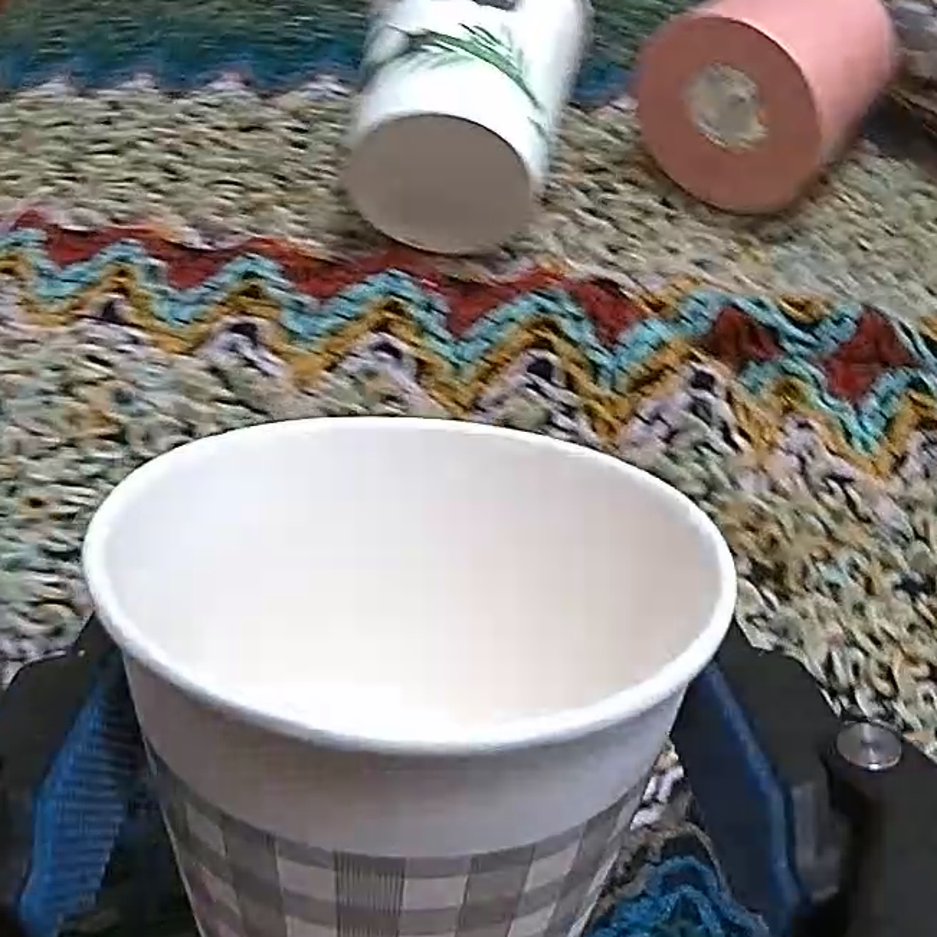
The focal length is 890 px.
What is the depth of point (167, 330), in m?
0.21
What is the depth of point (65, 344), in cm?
21.1
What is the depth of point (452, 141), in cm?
21.0
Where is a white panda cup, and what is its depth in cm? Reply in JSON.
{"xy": [475, 25], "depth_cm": 21.1}
